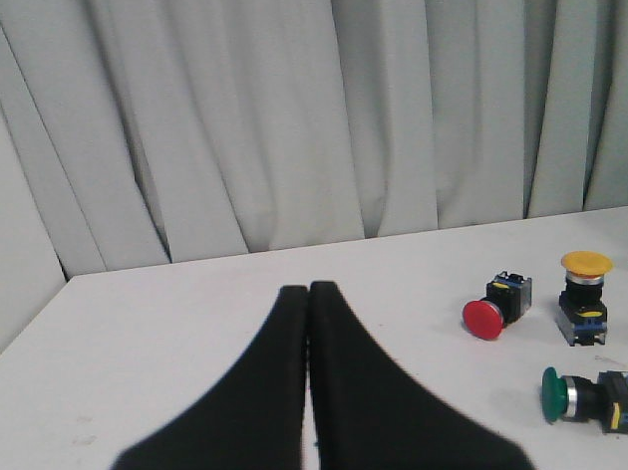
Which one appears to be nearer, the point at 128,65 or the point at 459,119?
the point at 128,65

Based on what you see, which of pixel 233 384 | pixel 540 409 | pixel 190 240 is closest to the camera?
pixel 233 384

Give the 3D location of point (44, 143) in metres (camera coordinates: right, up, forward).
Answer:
(-0.345, 0.117, 0.627)

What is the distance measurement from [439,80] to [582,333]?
1.107 feet

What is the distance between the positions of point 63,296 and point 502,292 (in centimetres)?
57.8

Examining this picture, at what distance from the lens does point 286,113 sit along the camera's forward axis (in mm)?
621

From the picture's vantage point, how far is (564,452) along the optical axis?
1.201 feet

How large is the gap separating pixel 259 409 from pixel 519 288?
1.479ft

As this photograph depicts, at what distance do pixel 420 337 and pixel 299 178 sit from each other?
0.893 feet

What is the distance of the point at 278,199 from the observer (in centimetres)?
67.7

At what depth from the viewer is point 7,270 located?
0.615 meters

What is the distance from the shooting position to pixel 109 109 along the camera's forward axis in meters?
0.615

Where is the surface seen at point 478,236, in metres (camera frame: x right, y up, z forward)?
(0.231, -0.002, 0.685)

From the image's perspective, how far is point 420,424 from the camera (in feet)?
0.219

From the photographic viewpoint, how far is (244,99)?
61.7cm

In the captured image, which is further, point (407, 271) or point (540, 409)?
point (407, 271)

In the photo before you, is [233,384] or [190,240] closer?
[233,384]

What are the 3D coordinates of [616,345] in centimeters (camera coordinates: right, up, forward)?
(28.2, -10.2, 46.3)

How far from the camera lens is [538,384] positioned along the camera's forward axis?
0.431m

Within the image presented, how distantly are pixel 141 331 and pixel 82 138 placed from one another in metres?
0.256

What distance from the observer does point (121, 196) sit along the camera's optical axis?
667 mm

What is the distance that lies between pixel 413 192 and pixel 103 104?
0.418 m

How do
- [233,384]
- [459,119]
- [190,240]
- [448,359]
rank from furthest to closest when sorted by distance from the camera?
[190,240] → [459,119] → [448,359] → [233,384]
